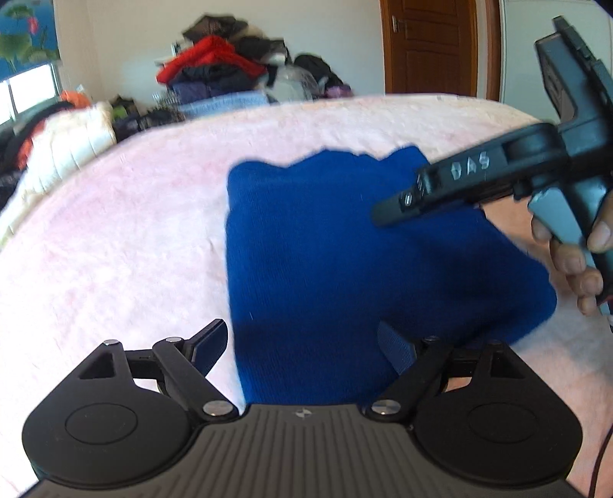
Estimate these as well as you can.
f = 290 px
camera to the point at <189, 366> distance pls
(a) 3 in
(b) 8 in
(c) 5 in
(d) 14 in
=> a
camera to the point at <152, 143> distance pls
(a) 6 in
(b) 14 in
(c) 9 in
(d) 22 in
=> d
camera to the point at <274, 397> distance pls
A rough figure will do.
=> 5 in
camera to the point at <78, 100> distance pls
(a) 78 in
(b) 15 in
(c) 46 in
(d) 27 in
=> d
